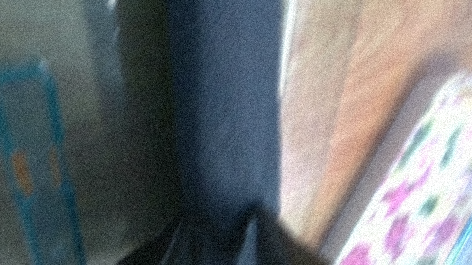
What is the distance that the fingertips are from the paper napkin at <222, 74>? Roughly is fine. Approximately 6cm.
